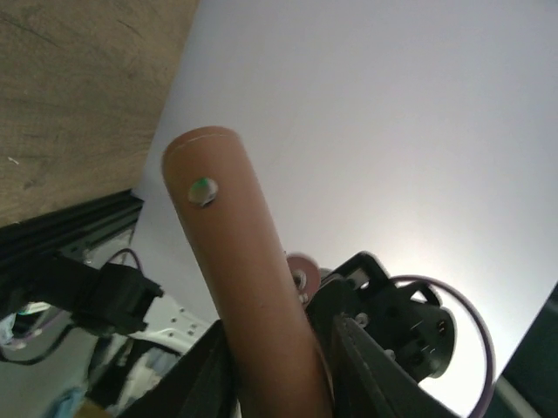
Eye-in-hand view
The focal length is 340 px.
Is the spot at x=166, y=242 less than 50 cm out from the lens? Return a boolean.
False
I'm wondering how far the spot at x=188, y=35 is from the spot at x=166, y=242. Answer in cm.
43 cm.
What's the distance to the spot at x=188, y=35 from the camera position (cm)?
66 cm.
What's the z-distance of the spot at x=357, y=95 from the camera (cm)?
70 cm.
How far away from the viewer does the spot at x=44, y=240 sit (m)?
0.44 m.
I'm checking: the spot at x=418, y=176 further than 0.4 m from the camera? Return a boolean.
True
